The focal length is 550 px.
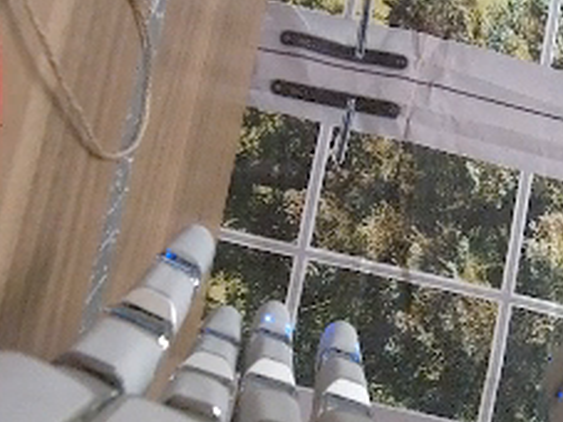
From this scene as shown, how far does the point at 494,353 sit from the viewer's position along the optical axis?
0.491 metres

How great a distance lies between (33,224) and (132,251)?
10.4cm

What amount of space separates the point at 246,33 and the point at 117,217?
0.277m

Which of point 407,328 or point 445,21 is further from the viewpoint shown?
point 445,21

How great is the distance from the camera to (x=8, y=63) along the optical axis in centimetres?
17.8

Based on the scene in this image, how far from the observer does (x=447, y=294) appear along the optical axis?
506mm

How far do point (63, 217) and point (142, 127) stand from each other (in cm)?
7.5

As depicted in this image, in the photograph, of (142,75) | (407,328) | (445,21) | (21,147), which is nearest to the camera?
(21,147)

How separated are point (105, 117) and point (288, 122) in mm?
317

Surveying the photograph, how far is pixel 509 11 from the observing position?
22.09 inches

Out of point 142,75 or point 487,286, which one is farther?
point 487,286

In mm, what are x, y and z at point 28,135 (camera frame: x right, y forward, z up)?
(-79, 194, 20)

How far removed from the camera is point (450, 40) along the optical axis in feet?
1.825

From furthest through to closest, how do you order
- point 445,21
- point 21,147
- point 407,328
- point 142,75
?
1. point 445,21
2. point 407,328
3. point 142,75
4. point 21,147

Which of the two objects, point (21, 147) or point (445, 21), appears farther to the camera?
point (445, 21)

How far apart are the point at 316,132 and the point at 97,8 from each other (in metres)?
0.335

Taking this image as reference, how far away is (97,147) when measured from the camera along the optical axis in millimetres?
241

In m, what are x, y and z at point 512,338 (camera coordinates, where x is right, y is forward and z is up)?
(0.221, 0.492, -0.112)

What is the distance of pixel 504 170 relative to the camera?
1.724 feet

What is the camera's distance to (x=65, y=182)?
223 mm

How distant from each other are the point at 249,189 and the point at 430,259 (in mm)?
183

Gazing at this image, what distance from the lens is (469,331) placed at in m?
0.497

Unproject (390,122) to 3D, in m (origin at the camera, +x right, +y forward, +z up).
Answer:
(0.109, 0.543, 0.076)
